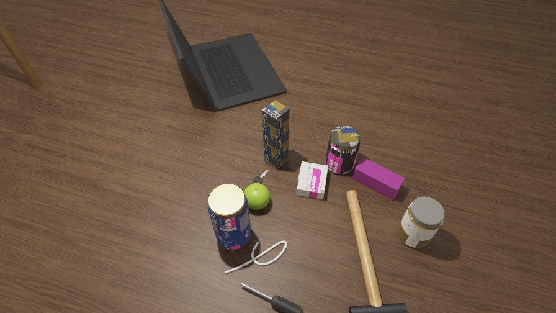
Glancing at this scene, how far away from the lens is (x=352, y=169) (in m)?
0.959

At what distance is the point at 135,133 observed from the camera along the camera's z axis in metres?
1.047

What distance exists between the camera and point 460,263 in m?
0.807

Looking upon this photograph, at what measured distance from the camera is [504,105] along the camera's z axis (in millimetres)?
1118

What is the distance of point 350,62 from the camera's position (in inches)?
49.26

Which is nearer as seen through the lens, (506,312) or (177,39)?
(506,312)

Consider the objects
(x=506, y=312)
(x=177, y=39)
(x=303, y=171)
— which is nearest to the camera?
(x=506, y=312)

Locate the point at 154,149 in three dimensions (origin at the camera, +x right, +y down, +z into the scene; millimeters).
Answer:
(-340, -18, 1010)

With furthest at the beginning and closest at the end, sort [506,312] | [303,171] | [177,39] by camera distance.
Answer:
[177,39]
[303,171]
[506,312]

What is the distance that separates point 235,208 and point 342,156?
0.315m

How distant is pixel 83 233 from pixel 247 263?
393 millimetres

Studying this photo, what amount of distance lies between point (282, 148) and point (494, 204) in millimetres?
542

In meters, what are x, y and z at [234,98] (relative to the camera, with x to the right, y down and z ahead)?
(-0.132, -0.178, 1.122)

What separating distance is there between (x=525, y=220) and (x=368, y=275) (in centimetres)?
42.5

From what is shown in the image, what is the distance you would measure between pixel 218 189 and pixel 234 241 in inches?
5.03

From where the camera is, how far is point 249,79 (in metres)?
1.176

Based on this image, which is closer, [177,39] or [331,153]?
[331,153]

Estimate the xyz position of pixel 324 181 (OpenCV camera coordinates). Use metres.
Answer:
(0.116, 0.062, 0.908)

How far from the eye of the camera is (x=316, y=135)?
3.425 feet

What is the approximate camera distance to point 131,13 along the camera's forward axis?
1.445 meters

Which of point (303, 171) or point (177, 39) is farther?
point (177, 39)

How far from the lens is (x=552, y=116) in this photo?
42.92 inches

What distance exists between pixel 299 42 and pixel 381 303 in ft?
3.048
